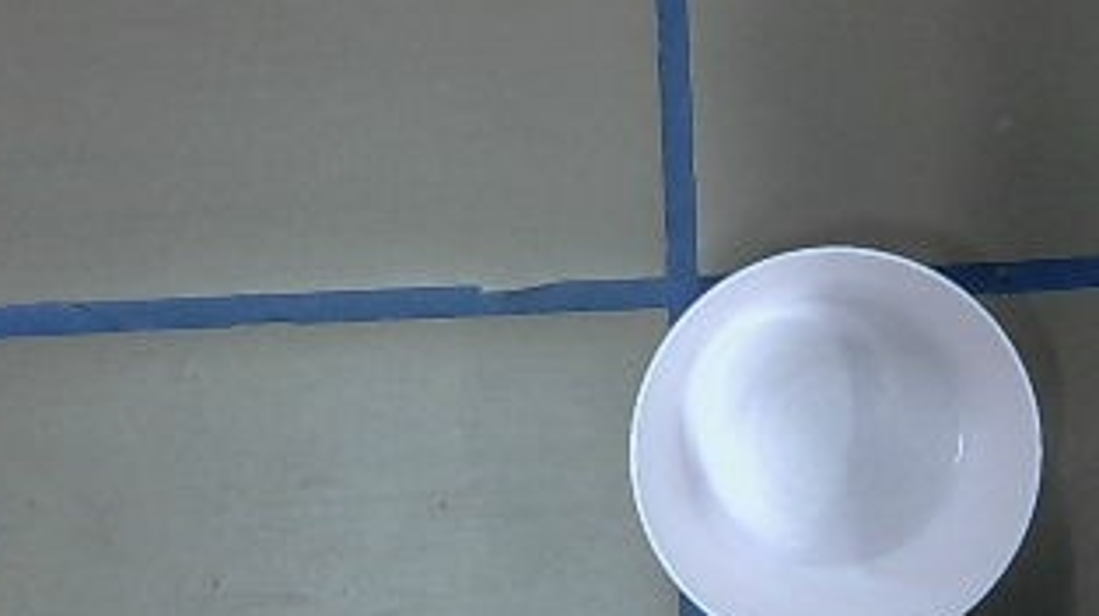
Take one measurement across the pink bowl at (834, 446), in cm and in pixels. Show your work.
True size ≈ 12.2 cm
Edge pixels: (631, 453), (1044, 453)
Size in the image = 1044 - 631 = 413 px
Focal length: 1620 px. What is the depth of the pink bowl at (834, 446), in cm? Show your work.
Depth = focal length · true size / size in the image = 1620 · 12.2 / 413 = 47.9 cm
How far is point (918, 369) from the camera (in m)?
0.507
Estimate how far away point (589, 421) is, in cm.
51.5
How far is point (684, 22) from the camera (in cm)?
51.2
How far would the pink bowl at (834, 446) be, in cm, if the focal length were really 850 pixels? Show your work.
Depth = focal length · true size / size in the image = 850 · 12.2 / 413 = 25.1 cm
